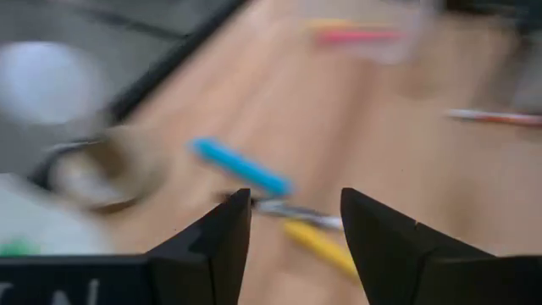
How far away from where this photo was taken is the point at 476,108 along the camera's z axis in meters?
0.341

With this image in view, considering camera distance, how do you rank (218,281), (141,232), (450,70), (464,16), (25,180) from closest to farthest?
(218,281), (141,232), (25,180), (450,70), (464,16)

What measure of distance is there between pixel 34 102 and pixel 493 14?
0.635 m

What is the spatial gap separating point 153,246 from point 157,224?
2.2 cm

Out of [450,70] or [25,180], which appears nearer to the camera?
[25,180]

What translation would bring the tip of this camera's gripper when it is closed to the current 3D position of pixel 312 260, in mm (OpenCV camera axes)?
(24, 74, 131)

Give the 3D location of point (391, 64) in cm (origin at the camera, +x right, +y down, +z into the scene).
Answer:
(17.2, -13.1, 39.6)

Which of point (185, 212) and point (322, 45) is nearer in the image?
point (185, 212)

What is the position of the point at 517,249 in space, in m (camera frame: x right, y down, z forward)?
(0.217, 0.084, 0.241)

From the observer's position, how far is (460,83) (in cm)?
36.9

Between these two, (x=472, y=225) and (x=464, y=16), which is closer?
(x=472, y=225)

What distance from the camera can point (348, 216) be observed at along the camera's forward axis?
98 millimetres

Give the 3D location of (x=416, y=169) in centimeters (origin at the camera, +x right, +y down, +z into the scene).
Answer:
(15.3, 1.5, 29.2)

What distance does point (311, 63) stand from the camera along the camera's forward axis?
40.2 centimetres

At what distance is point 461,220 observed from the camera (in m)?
0.258

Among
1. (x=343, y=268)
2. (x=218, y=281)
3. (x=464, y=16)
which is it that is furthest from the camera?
(x=464, y=16)

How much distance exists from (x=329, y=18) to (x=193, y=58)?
20.9cm

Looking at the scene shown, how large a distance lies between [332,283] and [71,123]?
0.786 feet

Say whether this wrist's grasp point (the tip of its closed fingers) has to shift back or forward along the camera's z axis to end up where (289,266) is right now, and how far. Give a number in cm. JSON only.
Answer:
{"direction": "forward", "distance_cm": 12.9}

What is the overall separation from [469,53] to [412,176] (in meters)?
0.256

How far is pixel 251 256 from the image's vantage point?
24.4 cm

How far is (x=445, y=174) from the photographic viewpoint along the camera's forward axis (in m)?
0.288

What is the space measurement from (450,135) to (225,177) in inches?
10.36

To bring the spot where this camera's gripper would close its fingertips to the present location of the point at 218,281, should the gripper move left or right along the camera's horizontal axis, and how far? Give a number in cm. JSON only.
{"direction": "left", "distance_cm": 2.3}

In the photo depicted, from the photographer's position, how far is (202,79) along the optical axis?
38.9cm

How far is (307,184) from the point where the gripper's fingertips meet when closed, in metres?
0.179

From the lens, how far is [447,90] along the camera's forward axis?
1.187 feet
